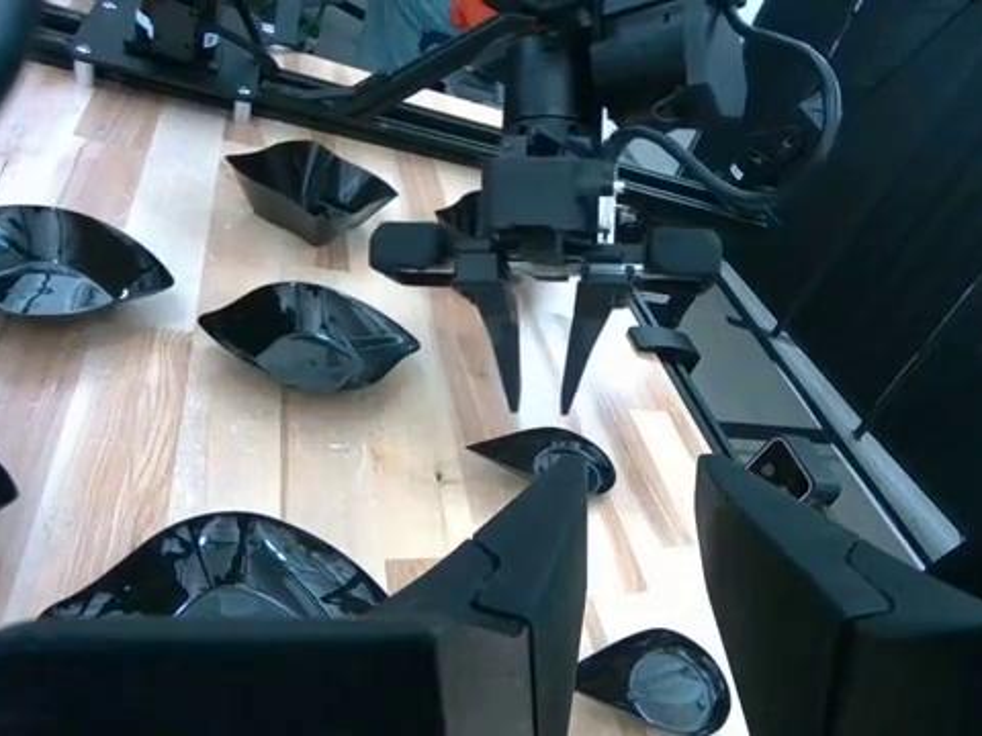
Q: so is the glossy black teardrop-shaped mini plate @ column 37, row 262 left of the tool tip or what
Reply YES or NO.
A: YES.
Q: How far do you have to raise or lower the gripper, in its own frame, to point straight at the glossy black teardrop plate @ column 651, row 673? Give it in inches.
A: Down 6.8in.
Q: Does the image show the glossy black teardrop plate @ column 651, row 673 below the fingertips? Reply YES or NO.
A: YES.
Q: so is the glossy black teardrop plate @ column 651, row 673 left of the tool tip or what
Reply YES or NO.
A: NO.
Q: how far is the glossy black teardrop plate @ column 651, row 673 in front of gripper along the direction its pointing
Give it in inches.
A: 5.4in.
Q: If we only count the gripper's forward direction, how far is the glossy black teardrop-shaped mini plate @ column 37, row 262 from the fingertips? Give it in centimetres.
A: 23.5cm.
